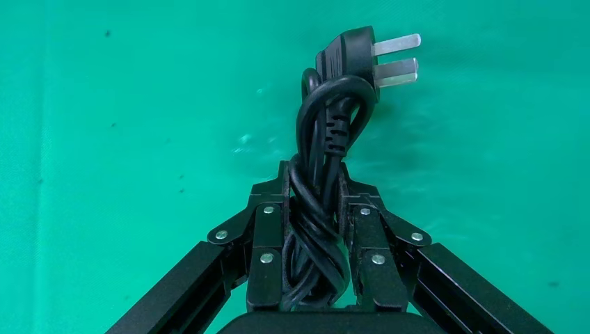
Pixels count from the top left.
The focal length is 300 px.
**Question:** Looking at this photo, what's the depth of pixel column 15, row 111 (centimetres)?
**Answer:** 23.1

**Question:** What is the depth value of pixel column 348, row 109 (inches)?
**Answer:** 5.4

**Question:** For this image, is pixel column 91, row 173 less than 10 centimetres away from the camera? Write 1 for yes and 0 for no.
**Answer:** 0

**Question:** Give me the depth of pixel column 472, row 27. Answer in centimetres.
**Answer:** 19.4

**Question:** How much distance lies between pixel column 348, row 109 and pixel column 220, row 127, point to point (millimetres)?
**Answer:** 111

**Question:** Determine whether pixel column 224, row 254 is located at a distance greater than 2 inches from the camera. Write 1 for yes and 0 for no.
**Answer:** 1

